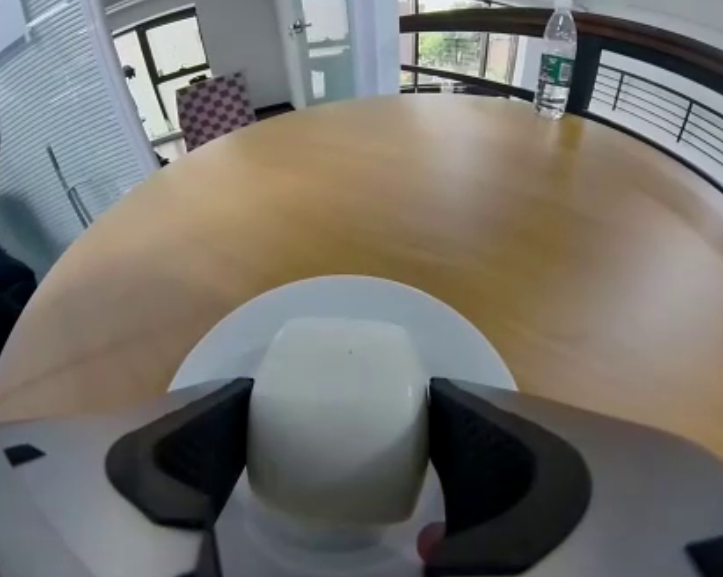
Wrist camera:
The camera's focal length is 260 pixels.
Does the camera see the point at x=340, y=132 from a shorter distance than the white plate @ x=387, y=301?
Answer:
Nope
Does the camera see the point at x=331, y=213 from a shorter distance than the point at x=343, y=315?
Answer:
Nope
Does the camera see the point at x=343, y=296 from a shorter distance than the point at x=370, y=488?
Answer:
Nope
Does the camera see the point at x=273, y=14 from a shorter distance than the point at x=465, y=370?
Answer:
Nope
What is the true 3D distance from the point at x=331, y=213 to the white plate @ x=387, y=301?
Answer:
10.3 cm
